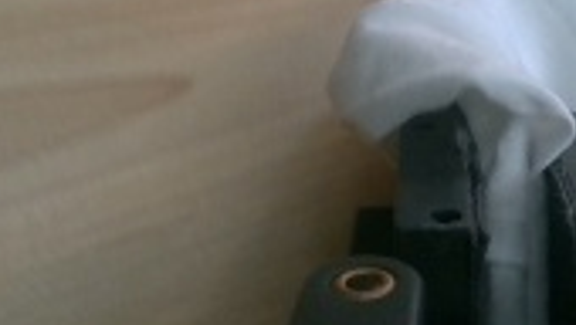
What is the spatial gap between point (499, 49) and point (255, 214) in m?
0.04

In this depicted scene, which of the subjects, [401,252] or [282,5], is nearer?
[401,252]

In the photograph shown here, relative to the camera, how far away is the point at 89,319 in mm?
108

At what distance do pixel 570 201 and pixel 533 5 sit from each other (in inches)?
2.23

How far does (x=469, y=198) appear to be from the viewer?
0.08 m

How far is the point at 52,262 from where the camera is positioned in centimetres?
11.0

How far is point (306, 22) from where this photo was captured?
0.13 meters

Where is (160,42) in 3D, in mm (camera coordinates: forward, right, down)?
(124, -20, -19)

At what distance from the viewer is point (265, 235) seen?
0.378 feet

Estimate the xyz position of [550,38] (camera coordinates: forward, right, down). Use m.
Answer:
(0.122, 0.046, -0.022)

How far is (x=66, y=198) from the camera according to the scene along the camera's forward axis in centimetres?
11.3

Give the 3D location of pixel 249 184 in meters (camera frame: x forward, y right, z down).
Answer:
(0.118, -0.006, 0.003)

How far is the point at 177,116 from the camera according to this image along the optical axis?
0.394ft

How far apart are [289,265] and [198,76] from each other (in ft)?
0.11

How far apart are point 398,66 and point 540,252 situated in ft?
0.10

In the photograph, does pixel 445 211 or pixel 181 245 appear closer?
pixel 445 211

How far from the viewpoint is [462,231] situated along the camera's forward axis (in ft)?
0.25

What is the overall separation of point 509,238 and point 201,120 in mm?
54

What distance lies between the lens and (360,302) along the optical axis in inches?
2.80
